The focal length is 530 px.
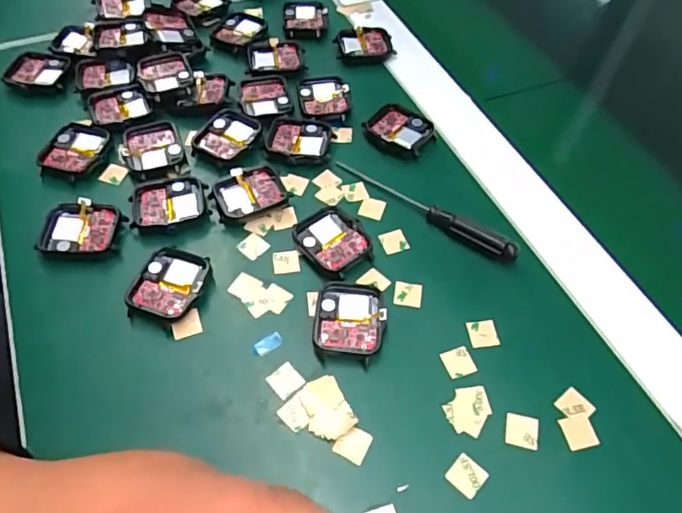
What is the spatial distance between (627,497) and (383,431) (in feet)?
0.387

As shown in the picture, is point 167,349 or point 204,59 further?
point 204,59

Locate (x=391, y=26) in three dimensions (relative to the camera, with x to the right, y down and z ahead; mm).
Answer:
(44, -199, 459)

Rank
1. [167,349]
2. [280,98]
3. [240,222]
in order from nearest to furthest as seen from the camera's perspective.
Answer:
[167,349] → [240,222] → [280,98]

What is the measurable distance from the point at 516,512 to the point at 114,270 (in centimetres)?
25.3

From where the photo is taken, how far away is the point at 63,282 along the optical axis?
0.310 m

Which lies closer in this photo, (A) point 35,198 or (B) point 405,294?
(B) point 405,294

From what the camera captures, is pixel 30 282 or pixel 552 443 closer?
pixel 552 443

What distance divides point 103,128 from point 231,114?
0.288 ft

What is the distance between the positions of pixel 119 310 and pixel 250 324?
0.075 meters

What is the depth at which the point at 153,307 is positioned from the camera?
11.56 inches

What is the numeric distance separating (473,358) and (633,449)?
0.087m

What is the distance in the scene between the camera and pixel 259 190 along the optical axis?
34.4 cm

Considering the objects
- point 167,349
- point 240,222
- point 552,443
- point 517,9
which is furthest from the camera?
point 517,9

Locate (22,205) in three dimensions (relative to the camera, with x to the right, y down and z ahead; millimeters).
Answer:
(-202, -33, 337)

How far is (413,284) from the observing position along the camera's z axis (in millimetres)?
313

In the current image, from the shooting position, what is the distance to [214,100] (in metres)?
0.385

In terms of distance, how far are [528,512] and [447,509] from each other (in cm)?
3.8

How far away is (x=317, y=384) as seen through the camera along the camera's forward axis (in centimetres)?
27.5

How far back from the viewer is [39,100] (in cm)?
39.6

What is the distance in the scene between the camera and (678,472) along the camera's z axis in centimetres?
25.7

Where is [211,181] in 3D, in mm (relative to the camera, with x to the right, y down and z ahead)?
(-85, -49, 348)

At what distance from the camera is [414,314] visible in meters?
0.305
